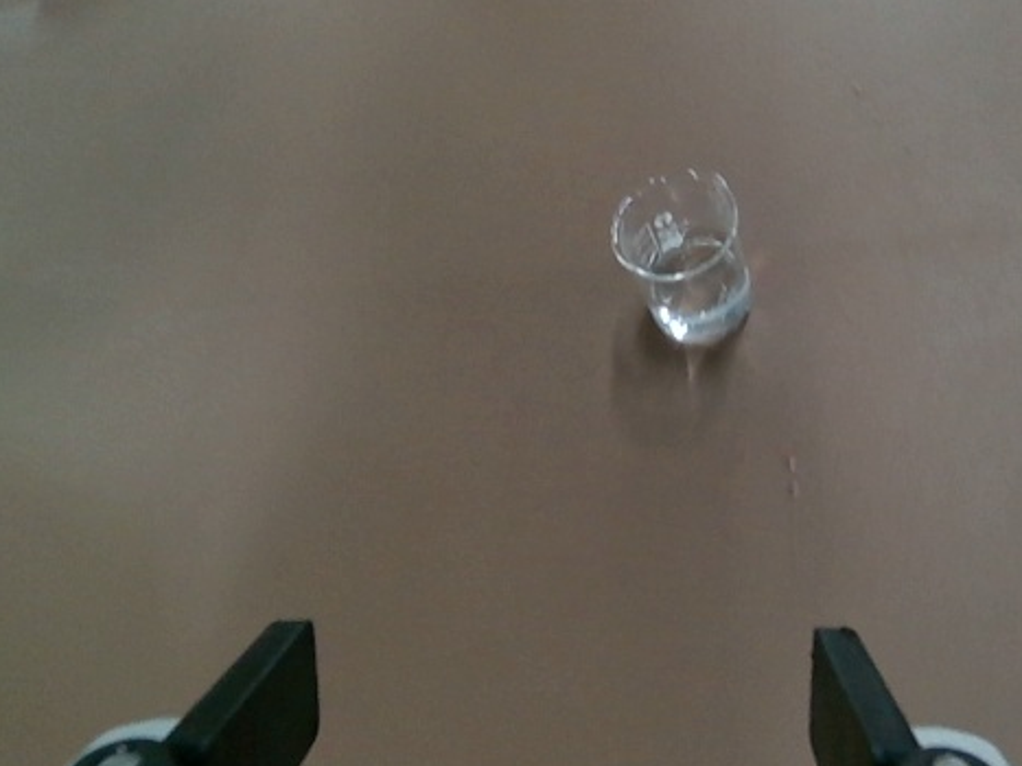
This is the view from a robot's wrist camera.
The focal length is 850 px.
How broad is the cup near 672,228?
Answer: ~4.9 cm
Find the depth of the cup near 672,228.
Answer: ~38.8 cm
